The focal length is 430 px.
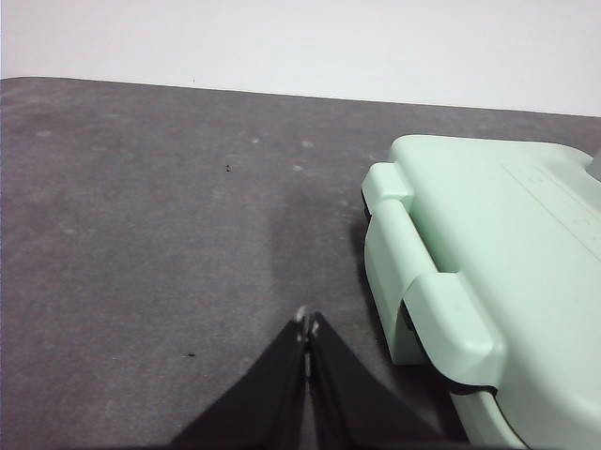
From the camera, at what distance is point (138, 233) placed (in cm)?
33.4

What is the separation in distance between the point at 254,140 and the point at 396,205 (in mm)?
287

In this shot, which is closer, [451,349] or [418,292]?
[451,349]

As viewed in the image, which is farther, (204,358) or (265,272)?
(265,272)

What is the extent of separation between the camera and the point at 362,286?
30.9 centimetres

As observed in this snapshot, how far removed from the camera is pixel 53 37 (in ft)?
1.98

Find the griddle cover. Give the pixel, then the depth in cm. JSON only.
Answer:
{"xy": [488, 254], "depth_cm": 20.9}

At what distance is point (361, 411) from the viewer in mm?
74

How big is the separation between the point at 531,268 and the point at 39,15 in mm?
686

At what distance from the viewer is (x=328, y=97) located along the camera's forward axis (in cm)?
70.1

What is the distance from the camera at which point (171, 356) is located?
9.56 inches

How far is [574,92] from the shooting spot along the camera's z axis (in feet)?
2.42

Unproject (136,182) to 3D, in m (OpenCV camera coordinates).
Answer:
(-0.160, -0.040, 0.402)

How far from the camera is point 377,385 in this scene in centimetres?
8.2

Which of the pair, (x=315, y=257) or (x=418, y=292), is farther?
(x=315, y=257)

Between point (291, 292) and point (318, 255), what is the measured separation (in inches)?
1.93

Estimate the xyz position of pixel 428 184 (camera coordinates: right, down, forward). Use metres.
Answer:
(0.077, -0.026, 0.270)

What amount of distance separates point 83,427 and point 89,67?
58.1 cm
